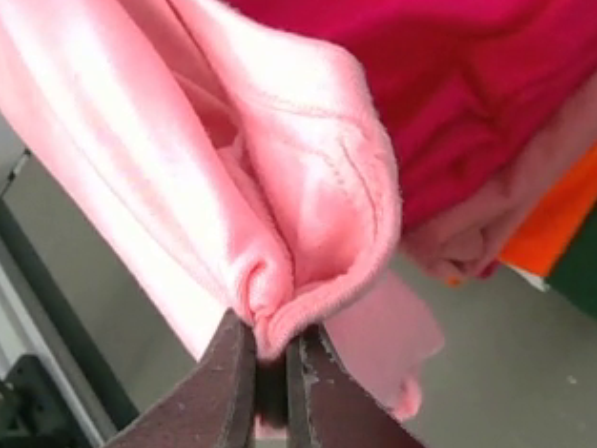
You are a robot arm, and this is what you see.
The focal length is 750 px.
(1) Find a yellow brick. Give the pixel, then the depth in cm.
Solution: I'd need a view that shows the yellow brick, and this one doesn't.
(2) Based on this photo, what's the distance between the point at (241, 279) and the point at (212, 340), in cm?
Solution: 1.7 cm
